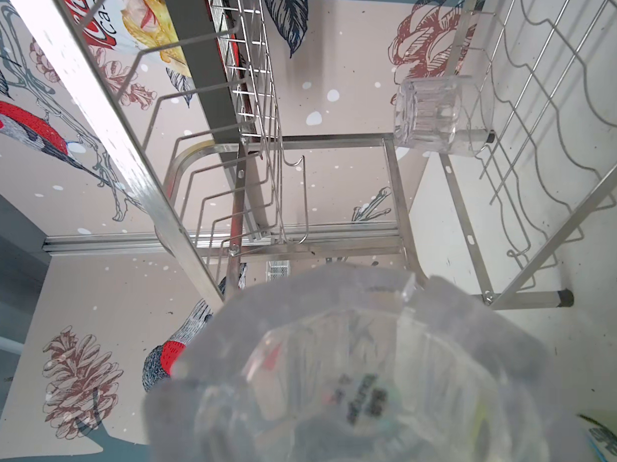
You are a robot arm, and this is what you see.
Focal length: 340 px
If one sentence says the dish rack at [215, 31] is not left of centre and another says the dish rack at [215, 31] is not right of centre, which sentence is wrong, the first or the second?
the first

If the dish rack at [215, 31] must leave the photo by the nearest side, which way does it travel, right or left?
left

